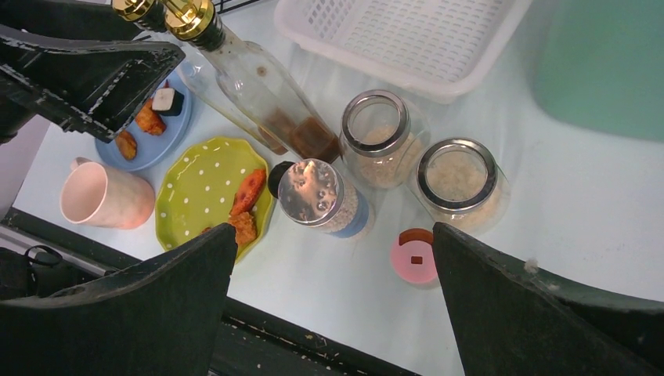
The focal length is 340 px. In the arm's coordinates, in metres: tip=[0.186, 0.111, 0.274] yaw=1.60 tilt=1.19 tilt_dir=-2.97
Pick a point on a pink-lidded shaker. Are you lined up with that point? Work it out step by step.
Pink-lidded shaker: at (415, 257)
Going straight down, the gripper lands at: (393, 257)
Error right in the picture ≈ 0.018 m
Error up in the picture ≈ -0.002 m
Picture right, in the arm's axes = (cos(yaw), sin(yaw)) = (cos(1.60), sin(1.60)) = (-0.029, 1.000)
Picture up, in the arm's axes = (-sin(yaw), cos(yaw)) = (-1.000, -0.029)
Move = error right × picture right + error up × picture up = 0.018 × (-0.029, 1.000) + (-0.002) × (-1.000, -0.029) = (0.001, 0.018) m
New position = tip + move = (0.186, 0.111) + (0.001, 0.018) = (0.187, 0.129) m
Length of the move = √(0.001² + 0.018²) = 0.018 m
Lined up (within 0.02 m)? 0.018 < 0.02, so yes
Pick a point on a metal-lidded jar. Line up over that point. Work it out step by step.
Metal-lidded jar: at (321, 196)
Going straight down, the gripper lands at: (393, 257)
Error right in the picture ≈ -0.051 m
Error up in the picture ≈ 0.047 m
Picture right, in the arm's axes = (cos(yaw), sin(yaw)) = (cos(1.60), sin(1.60)) = (-0.029, 1.000)
Picture up, in the arm's axes = (-sin(yaw), cos(yaw)) = (-1.000, -0.029)
Move = error right × picture right + error up × picture up = -0.051 × (-0.029, 1.000) + 0.047 × (-1.000, -0.029) = (-0.046, -0.052) m
New position = tip + move = (0.186, 0.111) + (-0.046, -0.052) = (0.140, 0.059) m
Length of the move = √((-0.046)² + (-0.052)²) = 0.069 m
Lined up before moving (within 0.02 m)? 0.069 ≥ 0.02, so no
